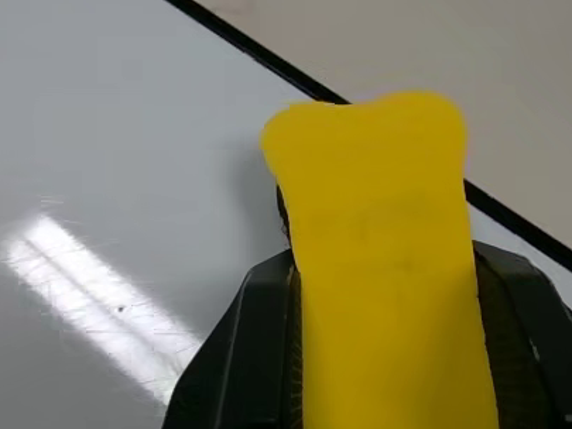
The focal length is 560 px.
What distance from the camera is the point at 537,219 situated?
115 mm

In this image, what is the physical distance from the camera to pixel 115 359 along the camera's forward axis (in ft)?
0.353

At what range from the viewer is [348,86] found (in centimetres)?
13.2

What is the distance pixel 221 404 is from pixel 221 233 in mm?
59

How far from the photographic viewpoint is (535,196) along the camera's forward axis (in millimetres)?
117

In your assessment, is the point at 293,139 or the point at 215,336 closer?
the point at 215,336

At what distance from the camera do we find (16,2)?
5.57 inches

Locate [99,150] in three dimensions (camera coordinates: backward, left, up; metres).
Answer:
(-0.126, 0.041, 0.014)

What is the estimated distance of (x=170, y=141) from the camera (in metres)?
0.127

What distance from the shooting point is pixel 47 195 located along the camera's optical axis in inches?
4.79

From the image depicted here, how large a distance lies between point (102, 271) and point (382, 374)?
0.203 feet

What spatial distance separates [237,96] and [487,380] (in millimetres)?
84

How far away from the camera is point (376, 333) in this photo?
85 millimetres

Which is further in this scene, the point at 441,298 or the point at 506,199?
the point at 506,199

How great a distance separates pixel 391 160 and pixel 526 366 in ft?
0.135

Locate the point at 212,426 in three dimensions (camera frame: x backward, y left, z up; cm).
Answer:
(-6.1, 0.8, -2.3)

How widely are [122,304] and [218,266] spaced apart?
0.020 m

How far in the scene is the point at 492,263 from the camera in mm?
83

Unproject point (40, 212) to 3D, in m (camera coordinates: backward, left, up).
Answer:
(-0.120, 0.051, 0.000)

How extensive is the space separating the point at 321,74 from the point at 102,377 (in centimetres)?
8.2

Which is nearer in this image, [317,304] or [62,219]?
[317,304]
